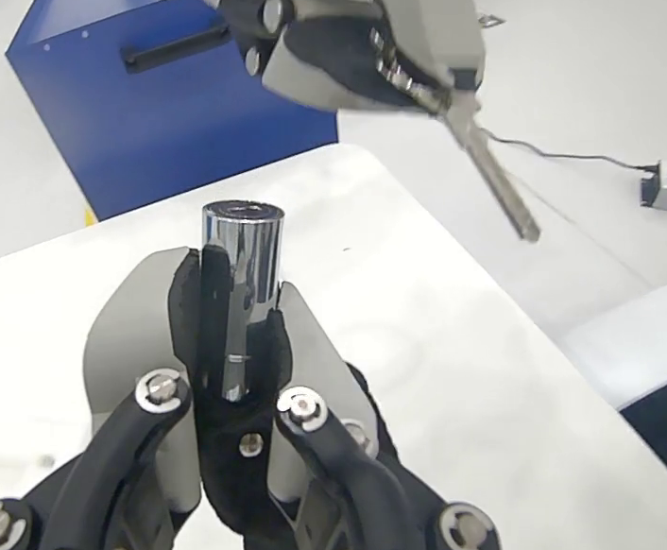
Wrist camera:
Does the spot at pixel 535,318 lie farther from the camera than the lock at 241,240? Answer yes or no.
Yes

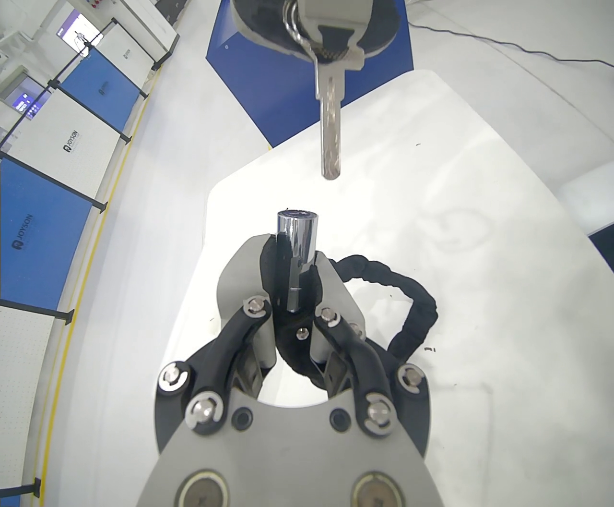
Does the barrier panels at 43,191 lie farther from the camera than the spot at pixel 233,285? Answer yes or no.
Yes

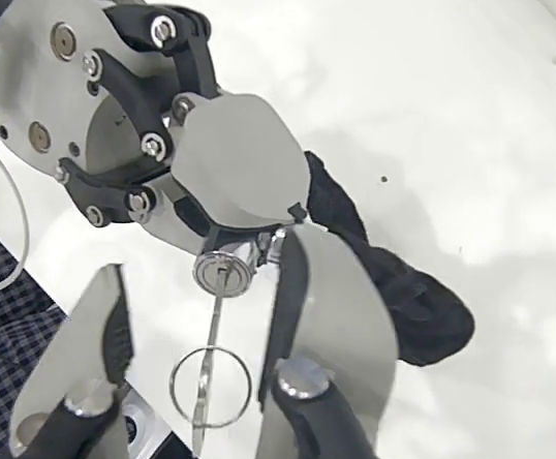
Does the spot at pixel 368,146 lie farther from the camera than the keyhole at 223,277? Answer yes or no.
Yes

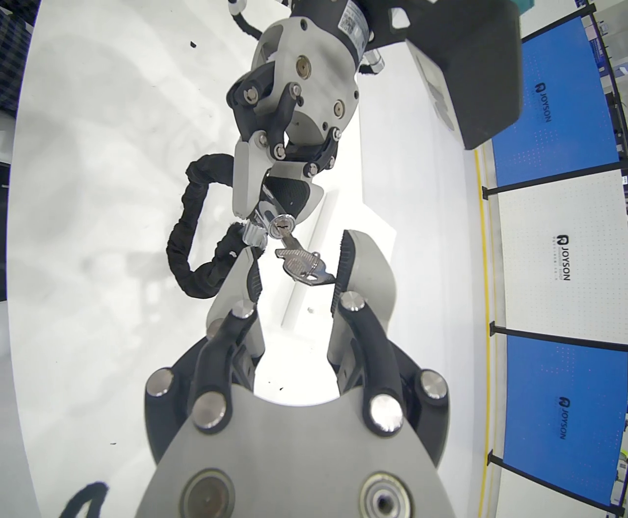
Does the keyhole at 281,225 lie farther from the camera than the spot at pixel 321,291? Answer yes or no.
No

